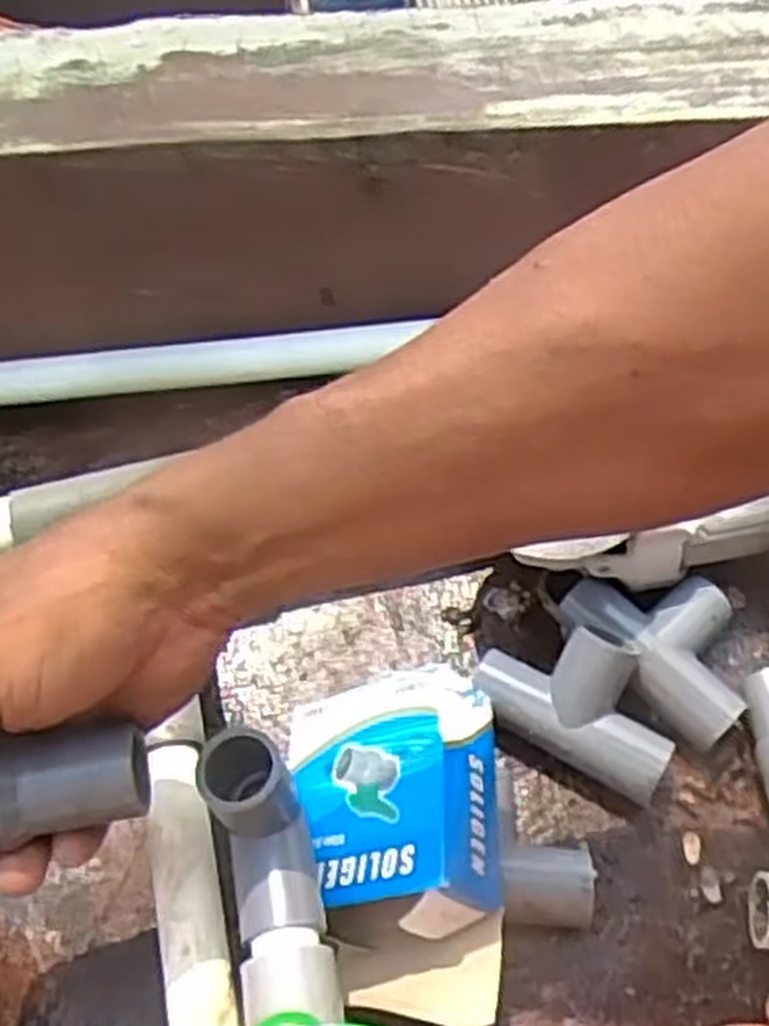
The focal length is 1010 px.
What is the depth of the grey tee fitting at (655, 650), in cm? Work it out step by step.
Edge pixels: (581, 579), (726, 734)
Real span ≈ 11.0 cm
Span in pixels = √((726 - 581)² + (734 - 579)²) = 212 px
Distance = focal length · real span / span in pixels = 1010 · 11.0 / 212 = 52.4 cm
